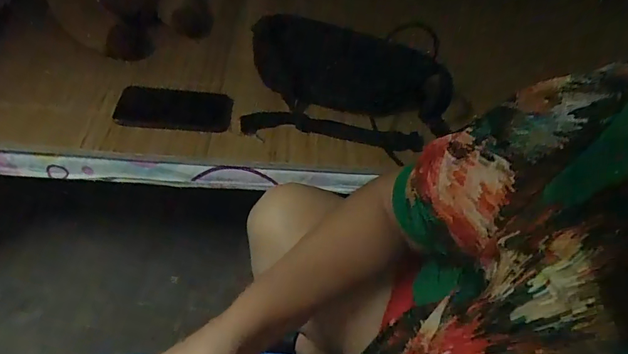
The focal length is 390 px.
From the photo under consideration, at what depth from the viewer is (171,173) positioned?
22.28 inches

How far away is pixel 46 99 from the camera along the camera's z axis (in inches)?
23.58

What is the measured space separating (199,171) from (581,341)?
19.08 inches

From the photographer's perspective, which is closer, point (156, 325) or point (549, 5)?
point (549, 5)

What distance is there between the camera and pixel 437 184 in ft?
1.123

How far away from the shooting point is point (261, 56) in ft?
2.070

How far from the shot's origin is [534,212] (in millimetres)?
252

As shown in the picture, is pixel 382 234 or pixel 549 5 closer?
pixel 382 234

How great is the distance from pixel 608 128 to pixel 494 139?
8.6 centimetres

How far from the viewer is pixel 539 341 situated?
22.5 centimetres

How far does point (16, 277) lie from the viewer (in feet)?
2.769

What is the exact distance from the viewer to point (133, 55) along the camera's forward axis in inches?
28.19

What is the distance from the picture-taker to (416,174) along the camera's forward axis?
1.210ft

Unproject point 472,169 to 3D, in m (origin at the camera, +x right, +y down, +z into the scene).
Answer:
(0.125, -0.006, 0.305)

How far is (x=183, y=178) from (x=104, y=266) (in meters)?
0.458

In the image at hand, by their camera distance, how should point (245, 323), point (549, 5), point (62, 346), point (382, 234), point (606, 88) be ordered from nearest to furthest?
point (606, 88), point (245, 323), point (382, 234), point (549, 5), point (62, 346)

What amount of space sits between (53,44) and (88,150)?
0.937ft

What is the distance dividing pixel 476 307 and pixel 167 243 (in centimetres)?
74.6

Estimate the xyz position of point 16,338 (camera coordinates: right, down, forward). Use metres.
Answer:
(-0.611, 0.332, 0.799)

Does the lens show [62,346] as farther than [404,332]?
Yes

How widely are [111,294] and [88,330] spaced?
80 millimetres

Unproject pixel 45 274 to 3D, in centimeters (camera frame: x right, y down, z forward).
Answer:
(-59.2, 21.5, 85.8)

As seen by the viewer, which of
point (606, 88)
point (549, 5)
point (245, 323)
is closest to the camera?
point (606, 88)
